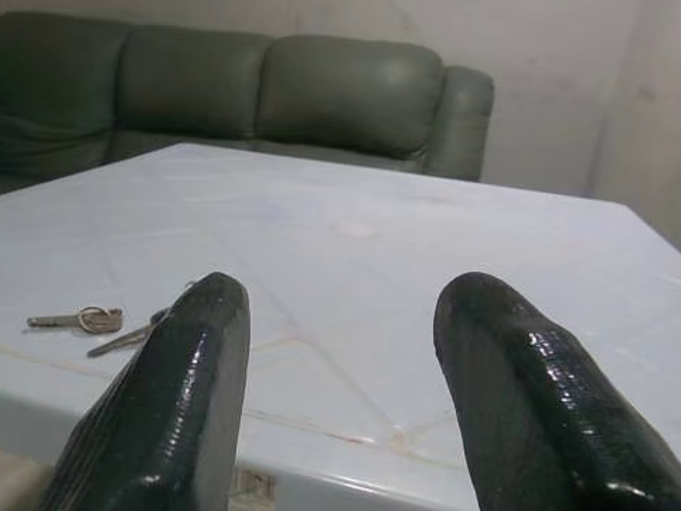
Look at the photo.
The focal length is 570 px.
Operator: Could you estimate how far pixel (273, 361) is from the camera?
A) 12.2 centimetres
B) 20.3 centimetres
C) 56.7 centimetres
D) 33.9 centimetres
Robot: D) 33.9 centimetres
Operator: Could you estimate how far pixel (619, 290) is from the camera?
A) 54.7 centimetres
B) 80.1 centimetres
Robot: A) 54.7 centimetres
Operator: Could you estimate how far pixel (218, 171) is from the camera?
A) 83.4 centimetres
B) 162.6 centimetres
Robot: A) 83.4 centimetres
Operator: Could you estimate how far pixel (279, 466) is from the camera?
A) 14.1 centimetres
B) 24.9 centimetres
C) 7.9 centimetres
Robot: B) 24.9 centimetres
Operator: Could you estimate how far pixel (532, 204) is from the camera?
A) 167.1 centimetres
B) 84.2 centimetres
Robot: B) 84.2 centimetres
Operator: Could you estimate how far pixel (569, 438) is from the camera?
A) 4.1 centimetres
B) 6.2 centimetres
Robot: B) 6.2 centimetres
